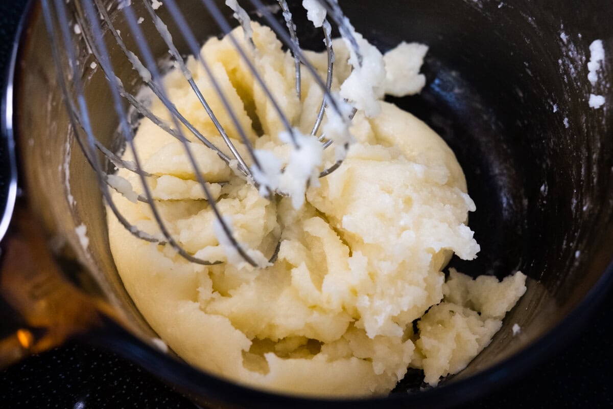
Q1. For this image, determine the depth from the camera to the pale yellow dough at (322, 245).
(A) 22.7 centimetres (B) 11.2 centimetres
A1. (A) 22.7 centimetres

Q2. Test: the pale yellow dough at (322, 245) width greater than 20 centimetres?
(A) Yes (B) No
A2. (B) No

